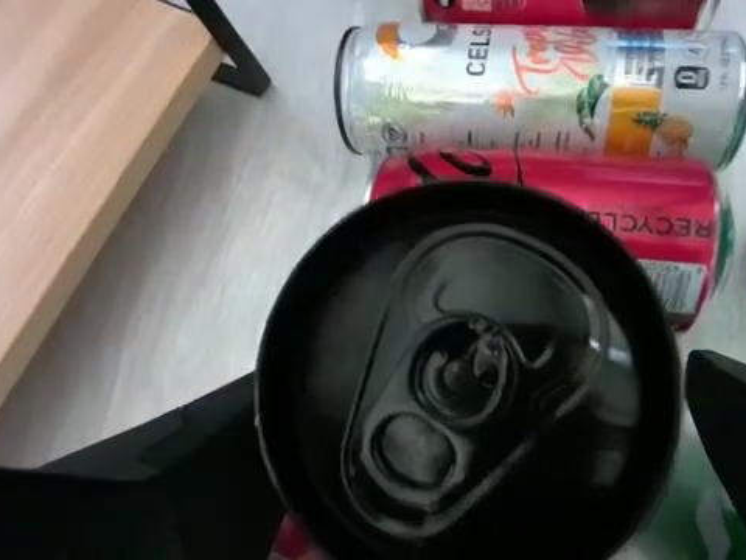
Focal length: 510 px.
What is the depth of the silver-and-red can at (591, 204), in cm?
17.9
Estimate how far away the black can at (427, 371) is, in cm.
7.6
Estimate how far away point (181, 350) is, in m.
0.24
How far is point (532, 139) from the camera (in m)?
0.20
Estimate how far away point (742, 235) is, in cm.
21.9
